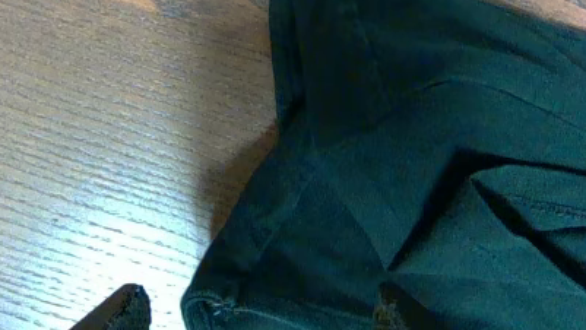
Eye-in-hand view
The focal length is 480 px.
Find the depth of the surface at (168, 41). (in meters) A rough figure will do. about 0.16 meters
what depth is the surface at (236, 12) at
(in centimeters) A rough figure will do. about 17 centimeters
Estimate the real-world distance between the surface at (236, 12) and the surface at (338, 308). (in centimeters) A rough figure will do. about 11 centimeters
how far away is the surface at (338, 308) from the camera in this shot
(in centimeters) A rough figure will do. about 17 centimeters
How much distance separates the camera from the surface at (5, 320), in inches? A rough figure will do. about 6 inches
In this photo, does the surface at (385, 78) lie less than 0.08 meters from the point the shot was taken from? nope
